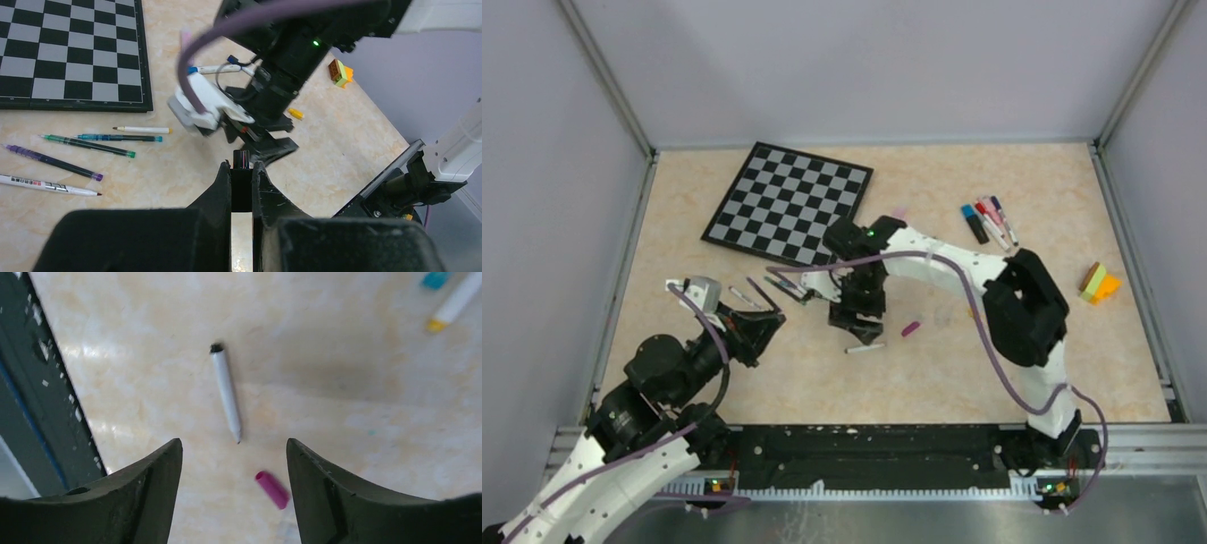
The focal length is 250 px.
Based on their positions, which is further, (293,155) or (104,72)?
(293,155)

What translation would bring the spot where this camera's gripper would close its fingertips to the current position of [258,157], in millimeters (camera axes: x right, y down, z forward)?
(15, 4, 110)

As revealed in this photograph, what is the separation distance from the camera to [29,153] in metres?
0.31

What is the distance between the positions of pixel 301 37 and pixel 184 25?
43.0 centimetres

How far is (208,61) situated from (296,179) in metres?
0.32

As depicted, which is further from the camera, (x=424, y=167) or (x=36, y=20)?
(x=424, y=167)

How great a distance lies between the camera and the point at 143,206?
0.34 m

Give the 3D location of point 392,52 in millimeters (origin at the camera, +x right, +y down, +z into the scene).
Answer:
(446, -254, 736)

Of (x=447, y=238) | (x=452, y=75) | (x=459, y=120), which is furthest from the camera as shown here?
(x=452, y=75)

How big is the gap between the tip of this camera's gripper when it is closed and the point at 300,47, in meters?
0.15

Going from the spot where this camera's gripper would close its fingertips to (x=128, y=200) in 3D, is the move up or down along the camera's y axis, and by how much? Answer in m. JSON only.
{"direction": "down", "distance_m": 0.070}

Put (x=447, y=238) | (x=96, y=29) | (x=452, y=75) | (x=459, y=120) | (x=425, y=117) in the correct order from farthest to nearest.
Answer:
1. (x=425, y=117)
2. (x=452, y=75)
3. (x=447, y=238)
4. (x=96, y=29)
5. (x=459, y=120)

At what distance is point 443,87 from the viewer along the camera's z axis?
67.3 cm

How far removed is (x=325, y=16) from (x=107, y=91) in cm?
33.5

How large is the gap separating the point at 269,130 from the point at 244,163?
15.0cm

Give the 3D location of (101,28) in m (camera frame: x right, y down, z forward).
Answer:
(-0.262, -0.197, 0.441)

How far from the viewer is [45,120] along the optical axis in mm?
343

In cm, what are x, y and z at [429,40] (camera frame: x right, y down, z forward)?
(50.2, -26.1, 66.1)

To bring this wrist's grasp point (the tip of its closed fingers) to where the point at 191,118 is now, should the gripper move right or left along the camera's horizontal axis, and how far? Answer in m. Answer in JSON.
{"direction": "left", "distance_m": 0.048}

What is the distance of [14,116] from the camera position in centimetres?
33.0

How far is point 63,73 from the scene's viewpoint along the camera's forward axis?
0.37 metres

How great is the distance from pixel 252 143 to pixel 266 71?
80 millimetres

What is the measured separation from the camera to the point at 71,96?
13.94 inches

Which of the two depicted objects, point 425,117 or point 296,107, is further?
point 425,117

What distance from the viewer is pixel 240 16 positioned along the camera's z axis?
7.92 inches

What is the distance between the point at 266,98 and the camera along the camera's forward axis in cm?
27.2

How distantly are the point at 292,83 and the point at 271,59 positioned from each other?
34 mm
